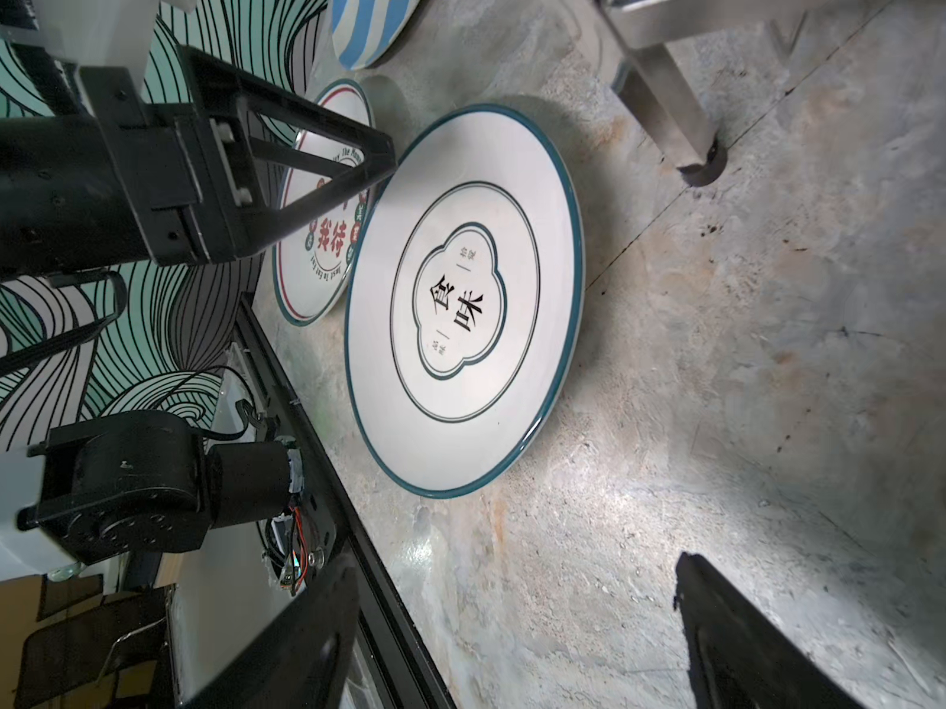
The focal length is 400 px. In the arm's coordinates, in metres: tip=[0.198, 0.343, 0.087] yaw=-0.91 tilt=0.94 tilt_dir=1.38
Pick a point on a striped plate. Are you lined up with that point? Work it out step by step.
Striped plate: pixel (370, 23)
Going straight down, the gripper lands at: (652, 518)
Error right in the image ≈ -0.220 m
Error up in the image ≈ 0.362 m
Image right, in the arm's axes = (cos(yaw), sin(yaw)) = (cos(-0.91), sin(-0.91)) = (0.614, -0.790)
Image up, in the arm's axes = (-sin(yaw), cos(yaw)) = (0.790, 0.614)
Move = error right · image right + error up · image up = -0.220 · (0.614, -0.790) + 0.362 · (0.790, 0.614) = (0.151, 0.396) m
New position = tip + move = (0.198, 0.343) + (0.151, 0.396) = (0.349, 0.739) m
Length of the move = √(0.151² + 0.396²) = 0.424 m
Lined up (within 0.02 m)? 0.424 ≥ 0.02, so no
